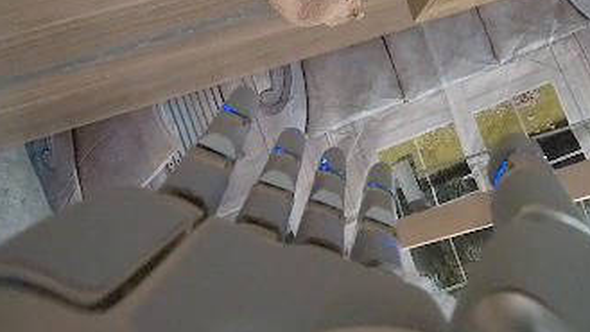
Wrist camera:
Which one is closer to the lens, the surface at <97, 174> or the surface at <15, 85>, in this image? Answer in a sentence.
The surface at <97, 174> and the surface at <15, 85> differ in depth, and the closer of them is the surface at <15, 85>.
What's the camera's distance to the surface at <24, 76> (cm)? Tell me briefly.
The surface at <24, 76> sits 47.5 cm from the camera.
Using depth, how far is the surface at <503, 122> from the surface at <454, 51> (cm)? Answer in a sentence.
The actual distance between the surface at <503, 122> and the surface at <454, 51> is close to 15.2 cm.
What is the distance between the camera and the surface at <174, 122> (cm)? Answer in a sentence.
The z-distance from the camera to the surface at <174, 122> is 75.2 cm.
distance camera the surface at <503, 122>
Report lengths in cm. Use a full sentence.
The distance between the camera and the surface at <503, 122> comes out to 68.7 cm.
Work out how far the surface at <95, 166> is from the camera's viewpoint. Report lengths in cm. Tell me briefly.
The surface at <95, 166> sits 73.9 cm from the camera.
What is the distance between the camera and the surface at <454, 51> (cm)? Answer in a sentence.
The distance between the lens and the surface at <454, 51> is 70.4 cm.
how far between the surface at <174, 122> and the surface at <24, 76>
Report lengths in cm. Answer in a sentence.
A string stretched from the surface at <174, 122> to the surface at <24, 76> would measure 28.9 cm.
